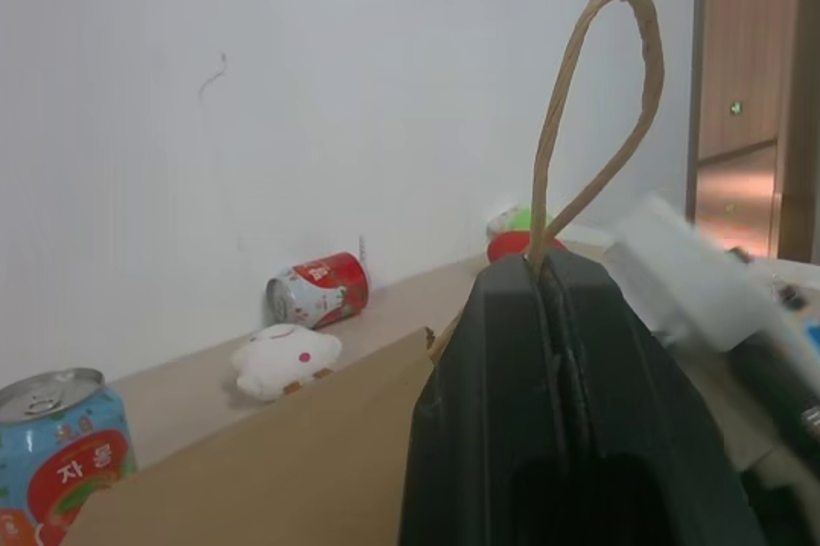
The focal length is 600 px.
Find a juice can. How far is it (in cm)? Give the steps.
Position in the image: (317, 292)
Endpoints: (270, 307), (366, 278)
Apparent size = √((366 − 270)² + (307 − 278)²) = 100 px
True size ≈ 10.0 cm
Depth = focal length × true size / apparent size = 600 × 10.0 / 100 = 60.0 cm
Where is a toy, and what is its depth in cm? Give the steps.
Position in the image: (283, 356)
Endpoints: (237, 378), (331, 336)
Apparent size = √((331 − 237)² + (378 − 336)²) = 103 px
True size ≈ 7.7 cm
Depth = focal length × true size / apparent size = 600 × 7.7 / 103 = 44.9 cm
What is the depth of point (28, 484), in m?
0.281
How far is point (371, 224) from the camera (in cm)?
69.9
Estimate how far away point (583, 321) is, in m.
0.070
